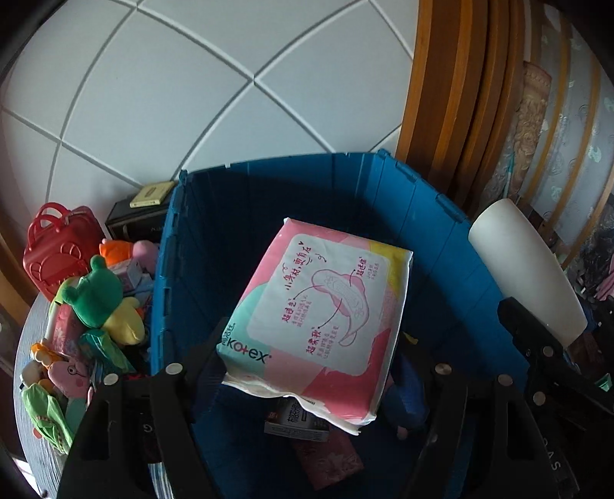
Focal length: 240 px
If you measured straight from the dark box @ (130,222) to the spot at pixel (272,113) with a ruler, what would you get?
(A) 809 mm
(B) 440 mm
(B)
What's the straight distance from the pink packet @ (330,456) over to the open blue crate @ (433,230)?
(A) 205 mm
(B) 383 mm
(B)
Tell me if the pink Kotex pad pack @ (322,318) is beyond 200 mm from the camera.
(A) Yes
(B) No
(B)
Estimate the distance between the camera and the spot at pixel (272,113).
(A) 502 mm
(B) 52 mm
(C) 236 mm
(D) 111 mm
(A)
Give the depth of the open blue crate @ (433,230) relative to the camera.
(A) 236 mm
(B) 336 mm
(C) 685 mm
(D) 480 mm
(B)
